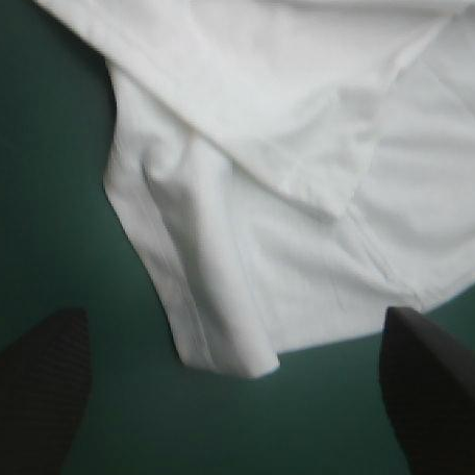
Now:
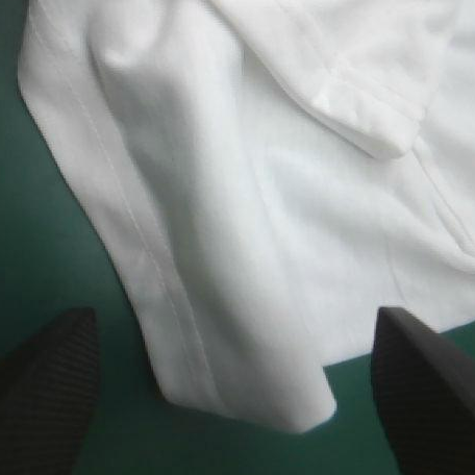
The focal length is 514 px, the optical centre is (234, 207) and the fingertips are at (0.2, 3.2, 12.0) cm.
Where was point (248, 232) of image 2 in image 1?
[230, 268]
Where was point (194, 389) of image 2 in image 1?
[198, 356]
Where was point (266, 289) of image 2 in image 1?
[239, 299]
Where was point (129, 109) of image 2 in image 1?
[164, 201]
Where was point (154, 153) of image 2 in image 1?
[177, 225]
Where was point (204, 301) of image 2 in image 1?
[204, 306]
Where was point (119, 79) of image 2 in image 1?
[158, 185]
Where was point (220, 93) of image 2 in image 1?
[216, 190]
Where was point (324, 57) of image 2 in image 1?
[285, 163]
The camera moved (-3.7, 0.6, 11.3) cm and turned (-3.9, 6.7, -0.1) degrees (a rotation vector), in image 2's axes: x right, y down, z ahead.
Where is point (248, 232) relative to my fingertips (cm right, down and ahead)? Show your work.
Same point in image 1: (230, 268)
Lens distortion: small
With the camera's turn undone = (230, 268) rotated by (3.9, -6.7, 0.1) degrees = (170, 233)
Parallax in x = 170 - 248 = -78 px
Pixels from centre = 170 - 234 = -64 px
Depth = (focal length * move right - pixels from centre * move ahead) / parallax = (514 * (-3.7) - (-64) * 11.3) / (-78) = (-1901.8 - (-723.2)) / (-78) = -1178.6 / (-78) = 15.1 cm
Right of the camera = (x - centre x) * depth / focal length = (248 - 234) * 15.1 / 514 = 0.4 cm
Down from the camera = (y - centre y) * depth / focal length = (232 - 207) * 15.1 / 514 = 0.7 cm
From the fingertips = (right, down, depth) - fingertips = (0.4, 0.7, 15.1) - (0.2, 3.2, 12.0) = (0.2, -2.5, 3.1) cm
Between the fingers? no
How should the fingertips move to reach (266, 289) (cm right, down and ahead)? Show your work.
Same point in image 1: (239, 299)
Lens distortion: small
With the camera's turn undone = (239, 299) rotated by (3.9, -6.7, 0.1) degrees = (179, 264)
Parallax in x = 179 - 266 = -87 px
Pixels from centre = 179 - 234 = -55 px
Depth = (focal length * move right - pixels from centre * move ahead) / parallax = (514 * (-3.7) - (-55) * 11.3) / (-87) = (-1901.8 - (-621.5)) / (-87) = -1280.3 / (-87) = 14.7 cm
Right of the camera = (x - centre x) * depth / focal length = (266 - 234) * 14.7 / 514 = 0.9 cm
Down from the camera = (y - centre y) * depth / focal length = (289 - 207) * 14.7 / 514 = 2.3 cm
From the fingertips = (right, down, depth) - fingertips = (0.9, 2.3, 14.7) - (0.2, 3.2, 12.0) = (0.7, -0.9, 2.7) cm
Between the fingers? no
